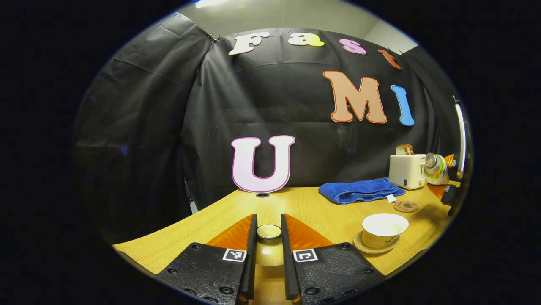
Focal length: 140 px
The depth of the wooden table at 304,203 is 42.5 cm.
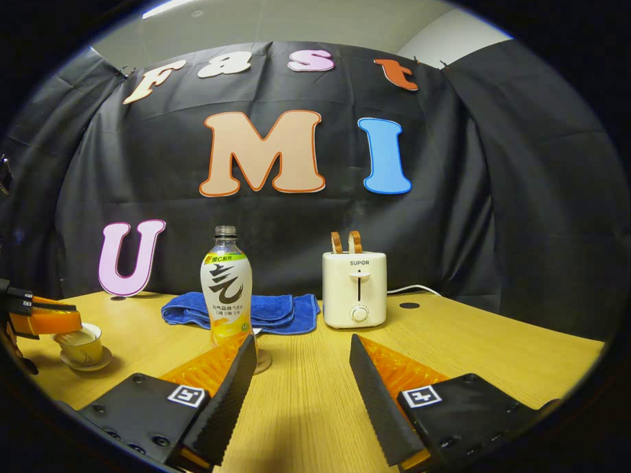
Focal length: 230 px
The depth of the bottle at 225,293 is 21.2 cm.
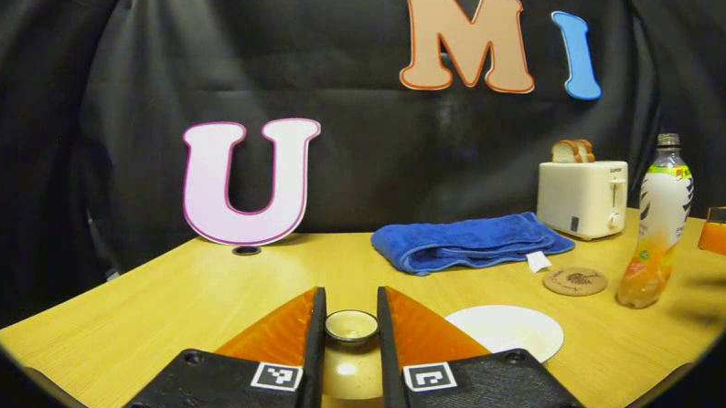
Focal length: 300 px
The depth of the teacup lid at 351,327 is 13.4 cm.
